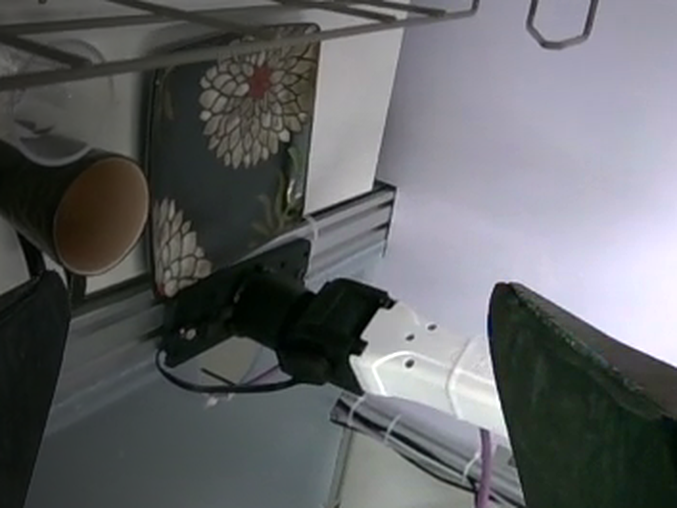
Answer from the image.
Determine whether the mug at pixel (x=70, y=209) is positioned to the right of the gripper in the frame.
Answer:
No.
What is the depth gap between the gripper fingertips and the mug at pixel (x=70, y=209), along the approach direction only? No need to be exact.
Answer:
164 mm.
